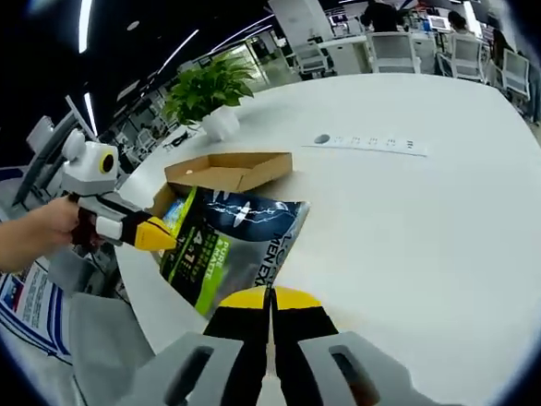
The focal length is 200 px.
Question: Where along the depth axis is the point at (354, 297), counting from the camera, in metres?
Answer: 0.202 metres

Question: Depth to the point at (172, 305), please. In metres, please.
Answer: 0.307 metres

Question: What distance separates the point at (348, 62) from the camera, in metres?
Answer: 2.121 metres

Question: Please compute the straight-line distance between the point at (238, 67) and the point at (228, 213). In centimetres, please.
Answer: 65.6 centimetres

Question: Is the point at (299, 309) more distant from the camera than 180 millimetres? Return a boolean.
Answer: False

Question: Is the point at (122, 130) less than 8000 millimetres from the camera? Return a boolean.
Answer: True

